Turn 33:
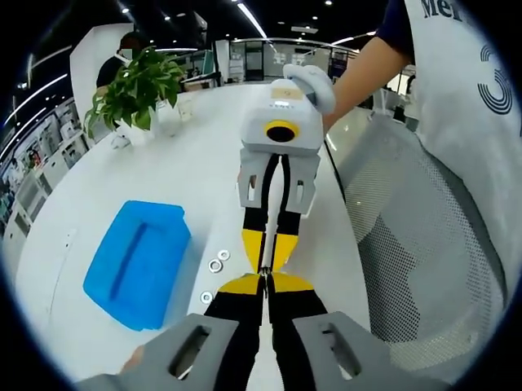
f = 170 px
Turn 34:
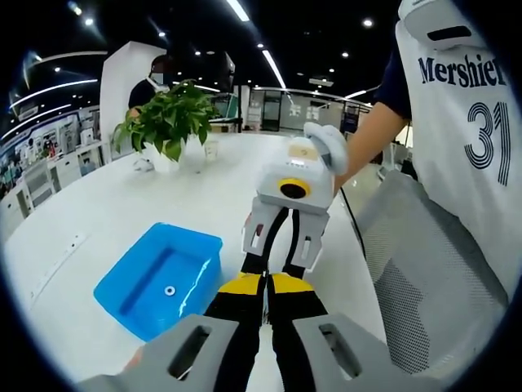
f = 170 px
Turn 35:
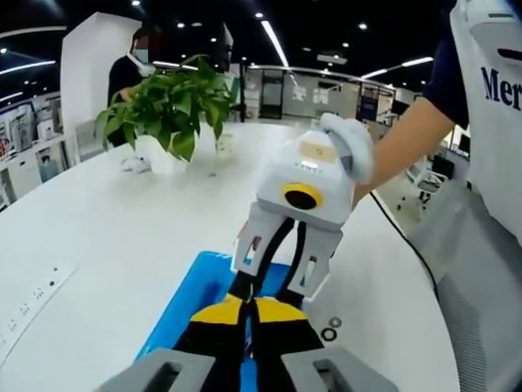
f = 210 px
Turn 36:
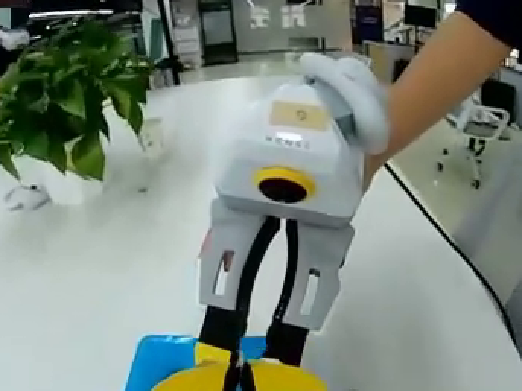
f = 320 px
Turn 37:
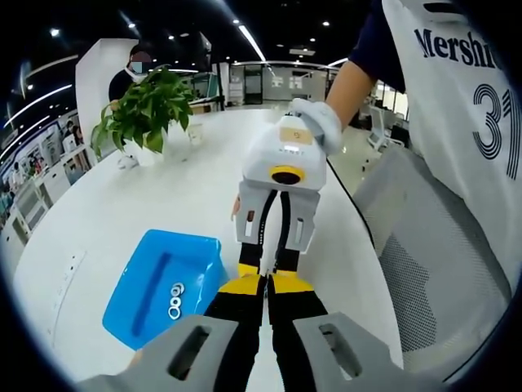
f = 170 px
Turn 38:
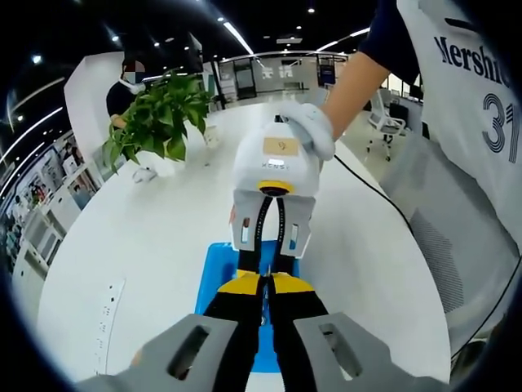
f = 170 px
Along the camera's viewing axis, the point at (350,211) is 12 inches out.
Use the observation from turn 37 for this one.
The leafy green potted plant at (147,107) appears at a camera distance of 13 inches.
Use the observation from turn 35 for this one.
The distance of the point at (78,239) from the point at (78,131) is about 82 inches.
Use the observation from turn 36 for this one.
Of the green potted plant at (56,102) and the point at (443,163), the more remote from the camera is the point at (443,163).
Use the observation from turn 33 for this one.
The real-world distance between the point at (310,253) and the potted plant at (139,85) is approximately 23 inches.
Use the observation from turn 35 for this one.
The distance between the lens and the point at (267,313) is 4 inches.
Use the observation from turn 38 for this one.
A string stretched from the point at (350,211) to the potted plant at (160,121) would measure 20 inches.
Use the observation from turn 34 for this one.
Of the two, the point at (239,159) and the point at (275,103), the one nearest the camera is the point at (239,159).
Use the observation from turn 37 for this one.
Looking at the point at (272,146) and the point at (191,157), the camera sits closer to the point at (272,146).
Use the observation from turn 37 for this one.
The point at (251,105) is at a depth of 216 inches.
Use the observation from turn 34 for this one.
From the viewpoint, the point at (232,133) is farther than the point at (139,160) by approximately 41 inches.
